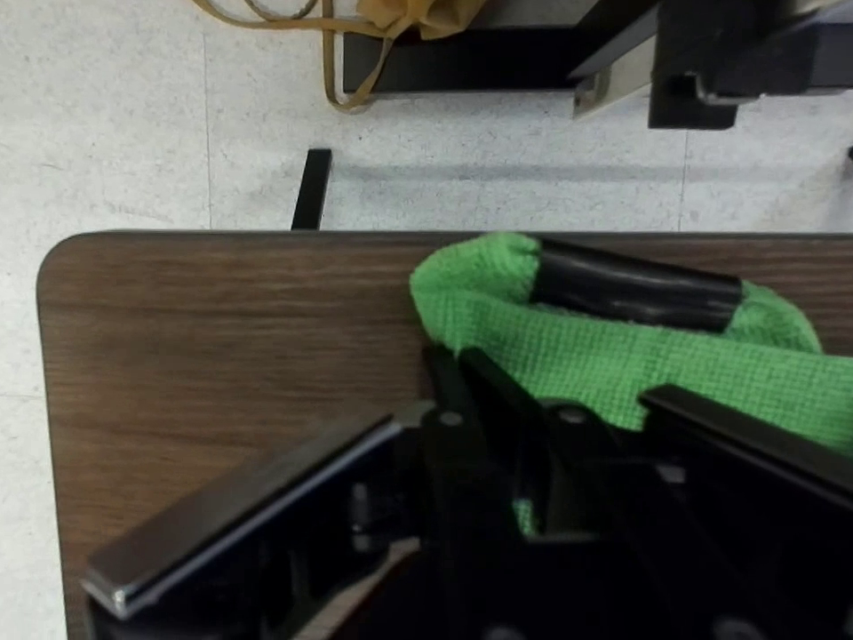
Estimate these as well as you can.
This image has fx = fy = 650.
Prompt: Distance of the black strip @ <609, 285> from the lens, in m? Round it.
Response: 0.15 meters.

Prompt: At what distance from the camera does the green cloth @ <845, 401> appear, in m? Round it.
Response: 0.14 meters.

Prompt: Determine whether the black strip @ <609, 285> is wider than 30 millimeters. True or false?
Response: False.

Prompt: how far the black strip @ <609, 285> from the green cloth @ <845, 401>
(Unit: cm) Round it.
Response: 5 centimeters.

